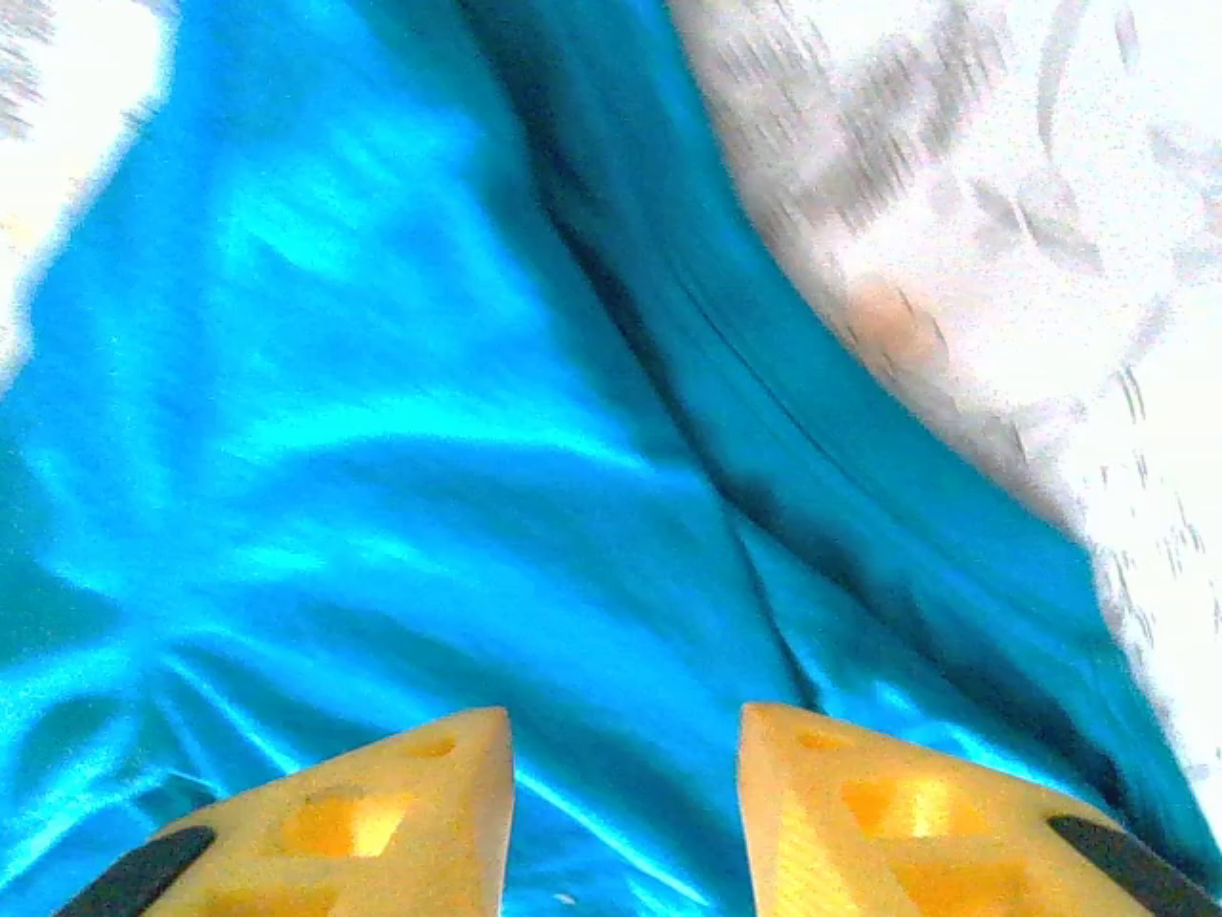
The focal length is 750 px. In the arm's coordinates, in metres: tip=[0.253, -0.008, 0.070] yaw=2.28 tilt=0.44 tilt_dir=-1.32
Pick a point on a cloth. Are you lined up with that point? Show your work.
Cloth: at (426, 402)
Going straight down, the gripper lands at: (725, 591)
Offset right in the picture ≈ -0.059 m
Offset up in the picture ≈ 0.033 m
Picture right, in the arm's axes = (cos(yaw), sin(yaw)) = (cos(2.28), sin(2.28)) = (-0.651, 0.759)
Picture up, in the arm's axes = (-sin(yaw), cos(yaw)) = (-0.759, -0.651)
Move = offset right × picture right + offset up × picture up = -0.059 × (-0.651, 0.759) + 0.033 × (-0.759, -0.651) = (0.013, -0.066) m
Goal = tip + move = (0.253, -0.008) + (0.013, -0.066) = (0.266, -0.074) m
Distance to move = √(0.013² + (-0.066)²) = 0.067 m
Lined up (within 0.02 m)? 0.067 ≥ 0.02, so no
